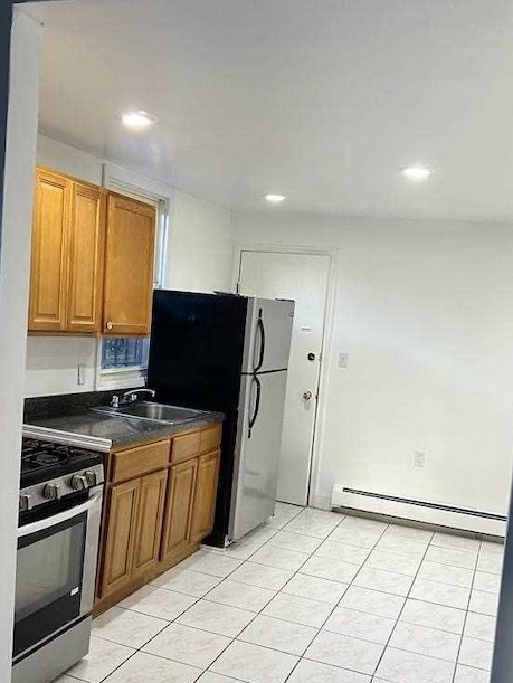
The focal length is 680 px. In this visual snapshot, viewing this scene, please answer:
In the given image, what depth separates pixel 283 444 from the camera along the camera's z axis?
5.42 metres

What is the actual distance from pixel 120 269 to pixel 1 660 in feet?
7.30

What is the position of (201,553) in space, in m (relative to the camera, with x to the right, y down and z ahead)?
(-0.34, 1.32, 4.16)

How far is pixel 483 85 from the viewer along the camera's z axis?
226 centimetres

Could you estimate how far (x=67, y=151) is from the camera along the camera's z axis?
3.66 m

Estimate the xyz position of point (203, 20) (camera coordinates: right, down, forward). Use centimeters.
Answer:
(-14, -87, 191)

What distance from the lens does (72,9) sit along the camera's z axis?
189cm

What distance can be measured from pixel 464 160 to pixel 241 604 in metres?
2.45

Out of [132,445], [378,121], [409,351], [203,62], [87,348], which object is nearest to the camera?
[203,62]

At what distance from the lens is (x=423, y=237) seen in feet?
16.6

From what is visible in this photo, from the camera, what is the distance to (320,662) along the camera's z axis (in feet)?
9.62

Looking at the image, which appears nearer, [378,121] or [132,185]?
[378,121]

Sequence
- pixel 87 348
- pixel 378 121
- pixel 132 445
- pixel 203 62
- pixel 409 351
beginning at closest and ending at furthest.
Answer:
1. pixel 203 62
2. pixel 378 121
3. pixel 132 445
4. pixel 87 348
5. pixel 409 351

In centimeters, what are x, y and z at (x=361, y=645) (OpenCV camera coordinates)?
(50, 143, 312)

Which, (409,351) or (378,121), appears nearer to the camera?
(378,121)

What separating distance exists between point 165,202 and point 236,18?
9.36 feet

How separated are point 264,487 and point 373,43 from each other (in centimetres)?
325

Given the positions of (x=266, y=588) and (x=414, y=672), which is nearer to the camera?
(x=414, y=672)

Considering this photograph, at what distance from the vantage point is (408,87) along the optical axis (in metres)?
2.33

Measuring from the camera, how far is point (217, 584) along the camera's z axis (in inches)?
145

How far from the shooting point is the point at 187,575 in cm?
378

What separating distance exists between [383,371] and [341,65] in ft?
10.7

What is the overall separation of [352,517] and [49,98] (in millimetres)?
3705
